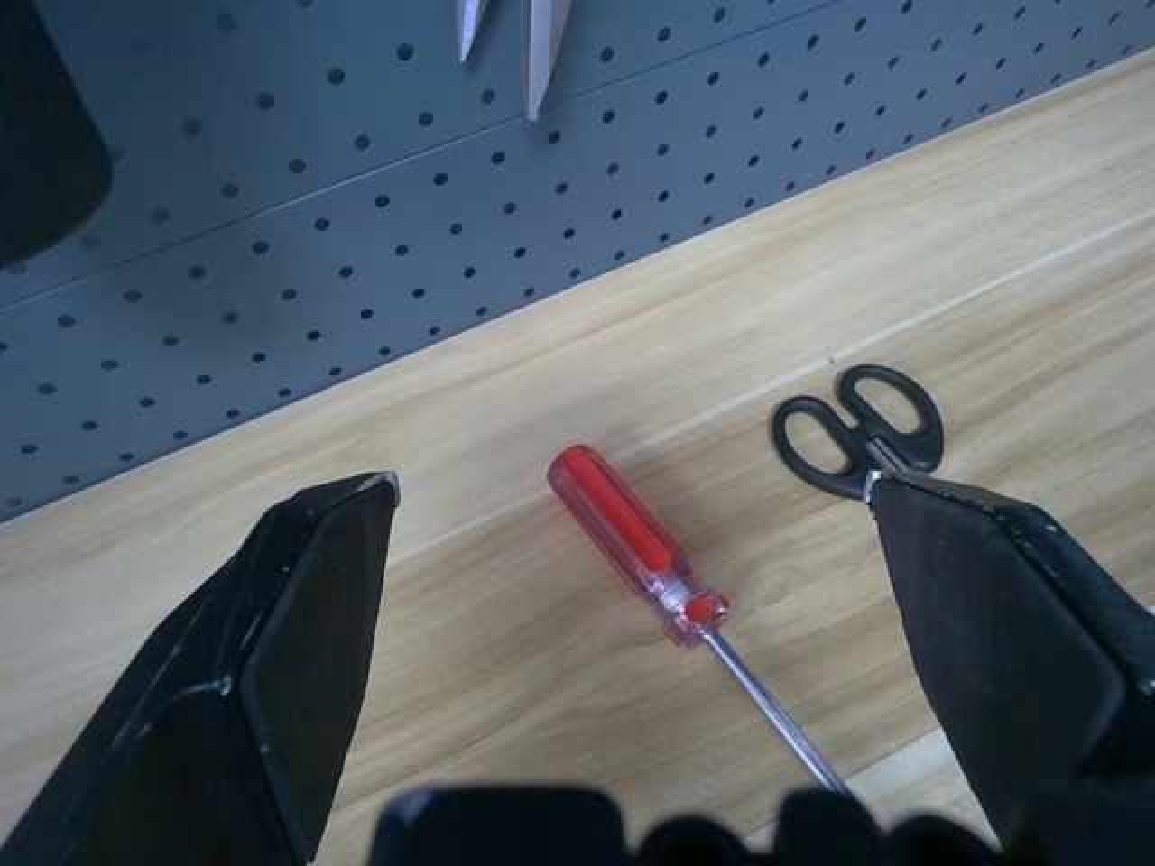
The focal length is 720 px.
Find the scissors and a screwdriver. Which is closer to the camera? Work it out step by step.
Scissors: at (865, 432), depth ~ 27.0 cm
Screwdriver: at (632, 558), depth ~ 24.1 cm
Compare the depths: 24.1 < 27.0
Answer: screwdriver
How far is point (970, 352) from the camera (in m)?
0.291
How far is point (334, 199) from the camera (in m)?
0.259
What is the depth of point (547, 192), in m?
0.297
